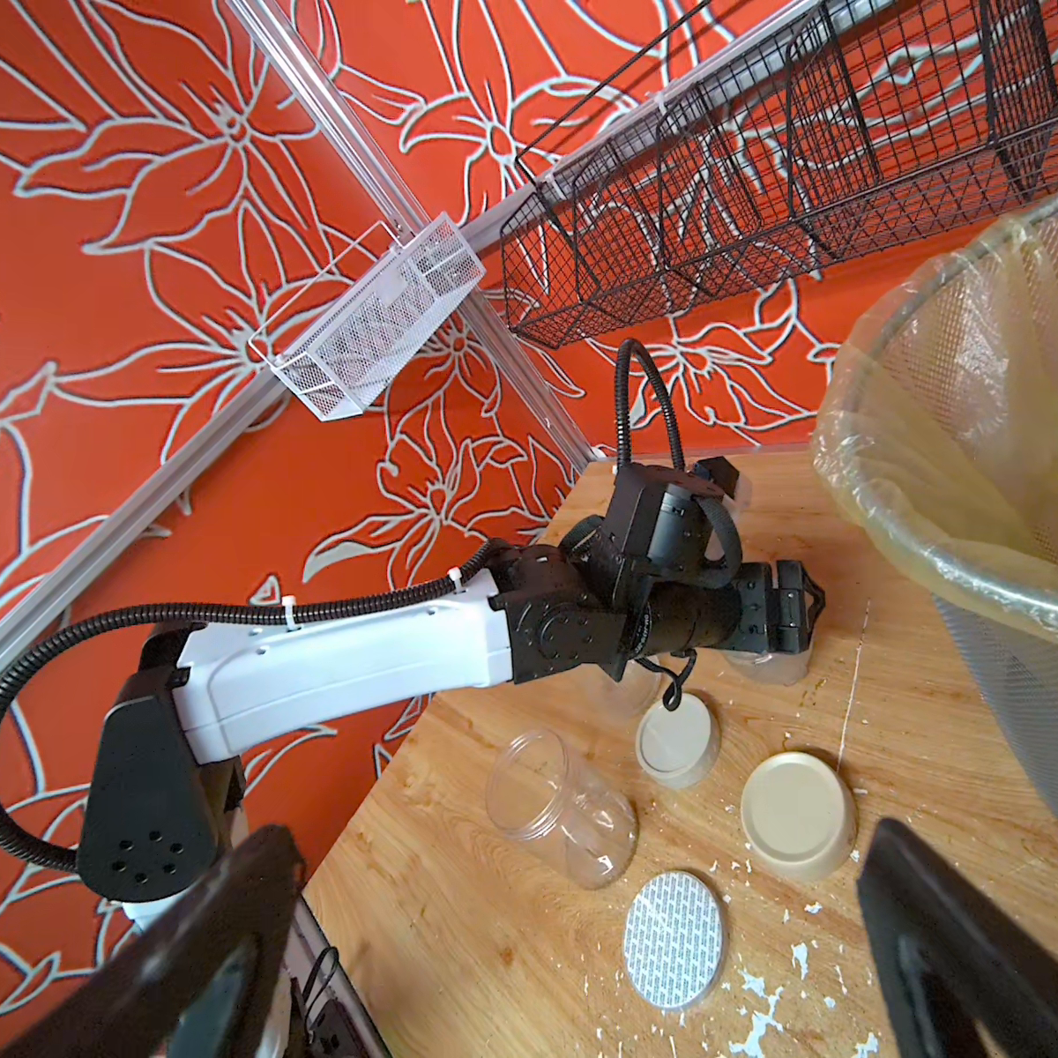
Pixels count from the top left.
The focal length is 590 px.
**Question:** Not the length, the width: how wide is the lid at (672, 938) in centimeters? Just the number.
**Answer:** 8.0

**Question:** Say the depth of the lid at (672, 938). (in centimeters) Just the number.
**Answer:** 44.5

